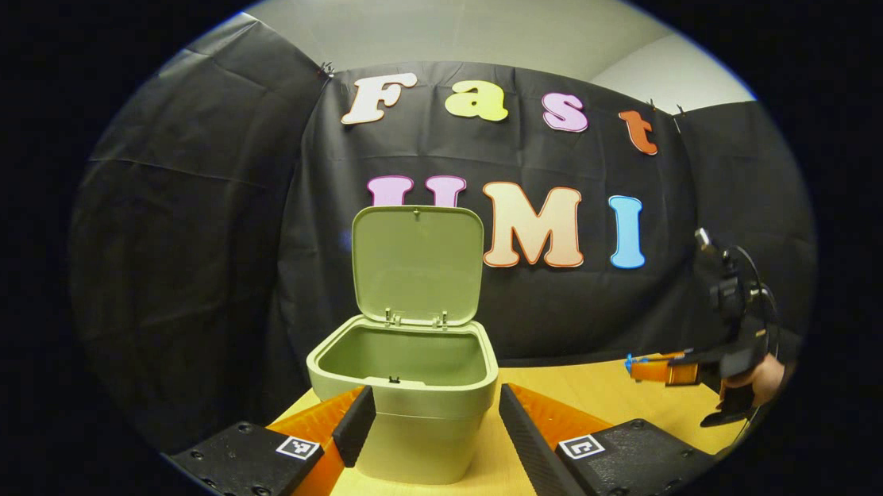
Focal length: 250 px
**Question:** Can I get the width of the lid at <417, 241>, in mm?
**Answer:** About 181 millimeters

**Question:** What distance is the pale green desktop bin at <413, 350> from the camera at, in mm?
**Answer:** About 370 millimeters

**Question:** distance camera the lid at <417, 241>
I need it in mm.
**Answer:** About 335 millimeters

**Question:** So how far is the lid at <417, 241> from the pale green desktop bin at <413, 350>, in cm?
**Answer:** About 19 centimeters

